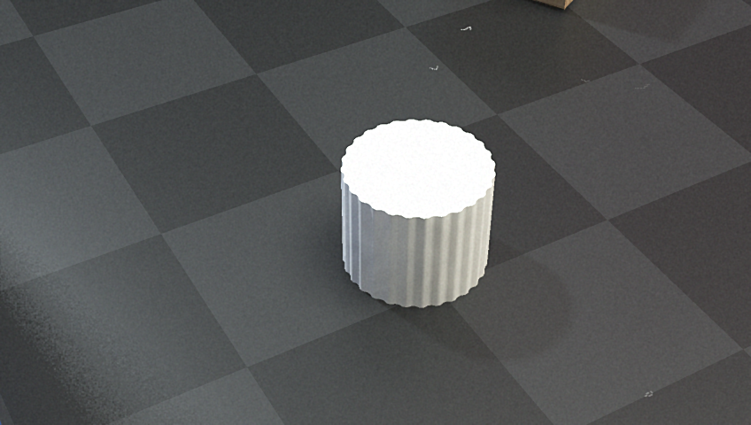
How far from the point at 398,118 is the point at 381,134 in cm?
5.0

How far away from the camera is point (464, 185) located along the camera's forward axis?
0.271m

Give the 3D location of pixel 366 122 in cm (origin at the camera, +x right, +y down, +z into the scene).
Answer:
(-0.2, -2.4, 33.1)

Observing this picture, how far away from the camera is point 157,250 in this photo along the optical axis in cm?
29.4

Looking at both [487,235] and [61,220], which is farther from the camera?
[61,220]

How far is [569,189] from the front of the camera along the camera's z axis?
0.311 meters

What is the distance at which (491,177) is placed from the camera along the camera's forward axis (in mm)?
273

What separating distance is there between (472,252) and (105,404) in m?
0.085

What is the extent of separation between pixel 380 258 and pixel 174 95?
0.096 m

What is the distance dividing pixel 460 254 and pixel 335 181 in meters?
0.051

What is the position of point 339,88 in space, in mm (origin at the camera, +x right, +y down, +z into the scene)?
(-10, -34, 342)

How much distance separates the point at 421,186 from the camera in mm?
270

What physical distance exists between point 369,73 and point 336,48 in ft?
0.050

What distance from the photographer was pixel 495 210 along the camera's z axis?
1.002 feet

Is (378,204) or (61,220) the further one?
(61,220)

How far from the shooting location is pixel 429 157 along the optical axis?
27.8 cm

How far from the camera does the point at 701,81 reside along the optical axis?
13.62 inches

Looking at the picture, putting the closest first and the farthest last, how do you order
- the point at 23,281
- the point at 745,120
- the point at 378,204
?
the point at 378,204 → the point at 23,281 → the point at 745,120

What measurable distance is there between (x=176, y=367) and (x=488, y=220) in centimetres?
7.5

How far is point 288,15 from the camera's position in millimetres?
369

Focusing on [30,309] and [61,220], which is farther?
[61,220]

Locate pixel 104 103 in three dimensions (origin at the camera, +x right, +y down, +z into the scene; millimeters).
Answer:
(-73, -29, 337)

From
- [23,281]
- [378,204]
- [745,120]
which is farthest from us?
[745,120]
